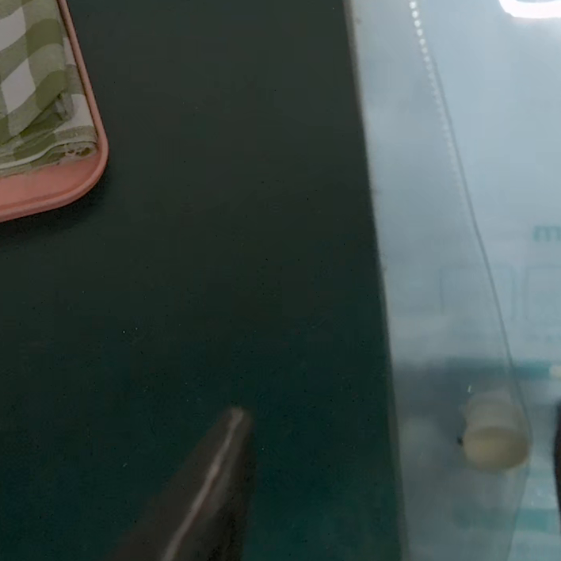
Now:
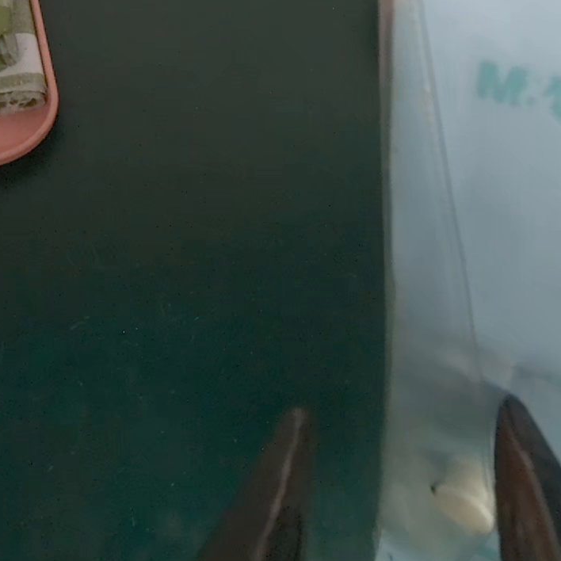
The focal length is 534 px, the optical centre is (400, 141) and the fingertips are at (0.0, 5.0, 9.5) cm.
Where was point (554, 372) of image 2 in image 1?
[543, 222]
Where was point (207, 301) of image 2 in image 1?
[250, 311]
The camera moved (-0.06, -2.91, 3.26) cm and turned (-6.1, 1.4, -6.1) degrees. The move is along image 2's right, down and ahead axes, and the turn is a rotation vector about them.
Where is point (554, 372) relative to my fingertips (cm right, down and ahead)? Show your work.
In image 1: (543, 222)
Lens distortion: small
With the camera's turn undone = (543, 222) rotated by (6.1, -1.4, 6.1) degrees = (521, 178)
Shift in y = 178 − 372 = -194 px
Pixels from centre = 178 − 141 = 37 px
Depth = (focal length × move down − pixels from centre × move ahead) / shift = (534 × (-2.91) − 37 × 3.26) / (-194) = (-1553.94 − 120.62) / (-194) = -1674.56 / (-194) = 8.6 cm
Right of the camera ≈ 2.5 cm
Down from the camera ≈ 3.5 cm
From the fingertips = (right, down, depth) − fingertips = (2.5, 3.5, 8.6) − (0.0, 5.0, 9.5) = (2.5, -1.5, -0.9) cm
Between the fingers? maybe
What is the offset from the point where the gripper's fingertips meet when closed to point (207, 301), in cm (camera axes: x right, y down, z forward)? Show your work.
In image 1: (250, 311)
Lens distortion: small
With the camera's turn undone = (250, 311) rotated by (6.1, -1.4, 6.1) degrees = (226, 234)
Shift in y = 234 − 301 = -67 px
Pixels from centre = 234 − 141 = 93 px
Depth = (focal length × move down − pixels from centre × move ahead) / shift = (534 × (-2.91) − 93 × 3.26) / (-67) = (-1553.94 − 303.18) / (-67) = -1857.12 / (-67) = 27.7 cm
Right of the camera ≈ -10.0 cm
Down from the camera ≈ 7.7 cm
From the fingertips = (right, down, depth) − fingertips = (-10.0, 7.7, 27.7) − (0.0, 5.0, 9.5) = (-10.0, 2.7, 18.2) cm
Between the fingers? no
